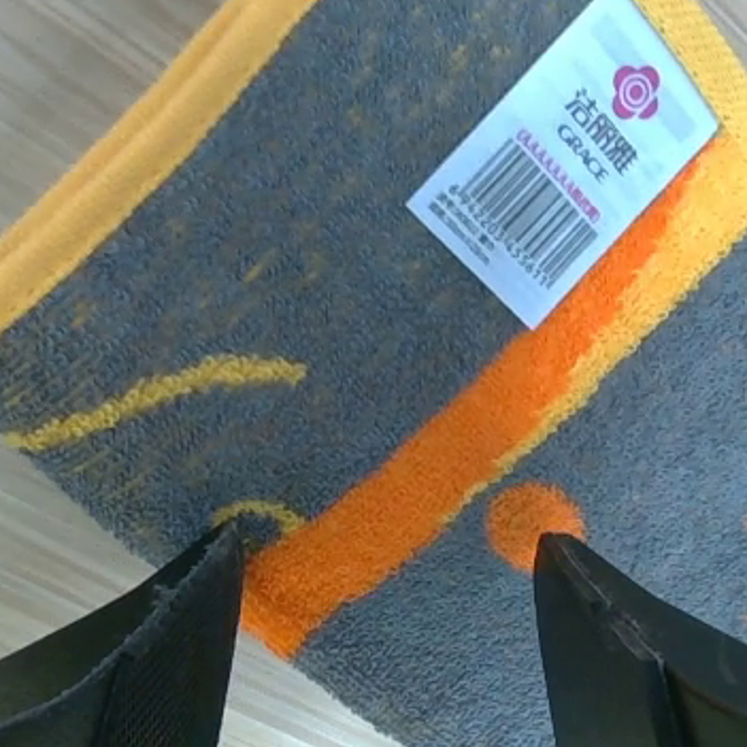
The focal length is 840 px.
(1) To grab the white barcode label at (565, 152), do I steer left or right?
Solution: Right.
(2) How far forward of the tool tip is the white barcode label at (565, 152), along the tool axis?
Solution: Still 0.045 m.
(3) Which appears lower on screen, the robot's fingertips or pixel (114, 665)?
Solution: In the image, pixel (114, 665) appears lower than the robot's fingertips.
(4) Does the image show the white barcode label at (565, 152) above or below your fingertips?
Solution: In the image, the white barcode label at (565, 152) is above the fingertips.
